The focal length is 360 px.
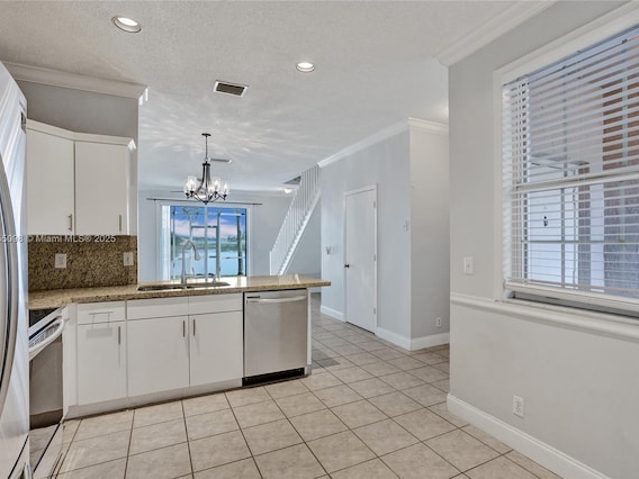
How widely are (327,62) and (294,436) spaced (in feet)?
9.13

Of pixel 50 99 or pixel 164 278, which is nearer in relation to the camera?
pixel 50 99

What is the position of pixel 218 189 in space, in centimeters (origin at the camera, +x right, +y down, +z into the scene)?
(-146, -73, 526)

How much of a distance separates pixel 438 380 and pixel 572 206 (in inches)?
80.2

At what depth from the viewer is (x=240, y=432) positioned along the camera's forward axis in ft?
8.29

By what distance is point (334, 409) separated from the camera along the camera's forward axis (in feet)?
9.25

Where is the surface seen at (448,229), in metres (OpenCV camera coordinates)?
(1.63, -0.12, 4.47)

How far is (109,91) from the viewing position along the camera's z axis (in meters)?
3.27

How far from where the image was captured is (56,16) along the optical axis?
231 centimetres

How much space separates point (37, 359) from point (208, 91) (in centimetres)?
253

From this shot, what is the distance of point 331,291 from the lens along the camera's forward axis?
6149 mm

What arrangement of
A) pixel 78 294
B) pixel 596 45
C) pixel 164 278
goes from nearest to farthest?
pixel 596 45, pixel 78 294, pixel 164 278

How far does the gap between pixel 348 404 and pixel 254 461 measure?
95 cm

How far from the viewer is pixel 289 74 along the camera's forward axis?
3063 mm

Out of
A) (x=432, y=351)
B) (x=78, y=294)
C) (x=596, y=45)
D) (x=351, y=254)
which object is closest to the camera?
(x=596, y=45)

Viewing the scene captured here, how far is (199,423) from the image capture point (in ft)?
8.75

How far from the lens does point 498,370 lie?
230 centimetres

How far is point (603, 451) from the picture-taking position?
175 cm

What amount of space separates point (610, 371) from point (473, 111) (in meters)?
1.79

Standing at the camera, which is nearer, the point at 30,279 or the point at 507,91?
the point at 507,91

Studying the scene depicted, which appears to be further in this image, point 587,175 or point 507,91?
point 507,91

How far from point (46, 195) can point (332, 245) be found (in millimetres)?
3988

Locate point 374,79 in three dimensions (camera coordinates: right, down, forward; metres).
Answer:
(0.48, -1.41, 3.12)
